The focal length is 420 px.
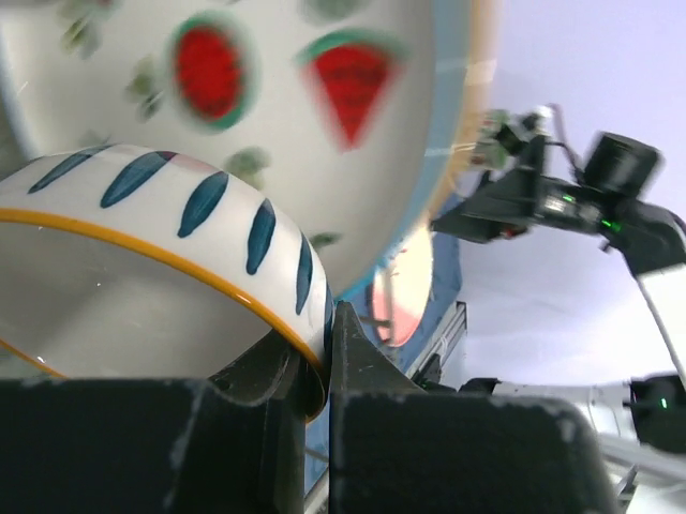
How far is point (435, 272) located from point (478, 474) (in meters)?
0.778

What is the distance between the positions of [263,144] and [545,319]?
892 mm

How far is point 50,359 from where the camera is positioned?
0.147 m

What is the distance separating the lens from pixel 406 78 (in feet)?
0.430

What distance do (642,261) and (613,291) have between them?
14.55 inches

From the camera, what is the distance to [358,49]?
0.136 metres

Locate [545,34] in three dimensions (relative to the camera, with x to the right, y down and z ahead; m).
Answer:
(0.348, -0.385, 0.710)

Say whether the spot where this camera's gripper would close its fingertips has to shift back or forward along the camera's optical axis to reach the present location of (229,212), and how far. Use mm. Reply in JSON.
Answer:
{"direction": "back", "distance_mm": 54}

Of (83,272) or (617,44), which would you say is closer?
(83,272)

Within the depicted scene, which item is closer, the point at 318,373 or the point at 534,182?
the point at 318,373

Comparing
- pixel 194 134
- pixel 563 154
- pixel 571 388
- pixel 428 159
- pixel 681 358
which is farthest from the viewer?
pixel 563 154

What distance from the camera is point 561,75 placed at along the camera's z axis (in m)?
0.720

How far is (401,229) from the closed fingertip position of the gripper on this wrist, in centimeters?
3.9

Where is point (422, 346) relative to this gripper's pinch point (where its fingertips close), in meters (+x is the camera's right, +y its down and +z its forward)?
(0.157, 0.143, 0.628)

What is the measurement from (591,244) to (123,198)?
2.893 ft

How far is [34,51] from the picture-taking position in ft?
0.618

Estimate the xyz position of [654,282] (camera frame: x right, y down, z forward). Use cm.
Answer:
(36.9, 2.6, 48.9)

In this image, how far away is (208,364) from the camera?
15.5cm

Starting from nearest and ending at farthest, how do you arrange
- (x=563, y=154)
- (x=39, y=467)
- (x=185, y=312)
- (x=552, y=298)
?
(x=39, y=467), (x=185, y=312), (x=563, y=154), (x=552, y=298)

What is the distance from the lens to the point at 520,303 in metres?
0.917

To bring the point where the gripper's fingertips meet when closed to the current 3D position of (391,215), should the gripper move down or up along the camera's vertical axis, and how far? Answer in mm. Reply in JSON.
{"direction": "up", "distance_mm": 33}

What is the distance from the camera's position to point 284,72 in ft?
0.493

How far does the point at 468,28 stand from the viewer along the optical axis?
117 millimetres

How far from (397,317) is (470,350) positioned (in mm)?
472

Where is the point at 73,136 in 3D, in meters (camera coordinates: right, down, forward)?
(-0.130, -0.060, 0.202)

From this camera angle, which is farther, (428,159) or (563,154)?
(563,154)

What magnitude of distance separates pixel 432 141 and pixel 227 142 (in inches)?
3.42
